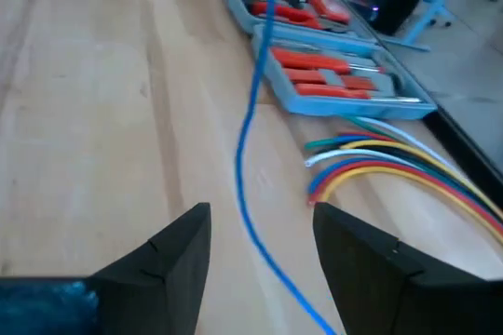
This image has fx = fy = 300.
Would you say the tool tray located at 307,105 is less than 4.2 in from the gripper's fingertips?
no
